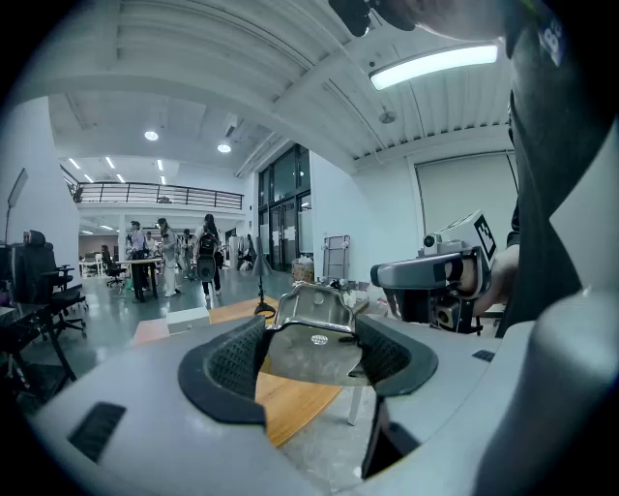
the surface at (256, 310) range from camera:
0.93 meters
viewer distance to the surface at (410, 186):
2.20 meters
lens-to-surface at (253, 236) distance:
6.07 meters
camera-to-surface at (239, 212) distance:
6.29 meters
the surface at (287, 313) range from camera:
0.08 meters
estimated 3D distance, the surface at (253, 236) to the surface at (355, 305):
5.14 meters
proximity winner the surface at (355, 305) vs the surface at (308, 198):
the surface at (355, 305)
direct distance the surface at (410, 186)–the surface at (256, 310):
2.94 meters
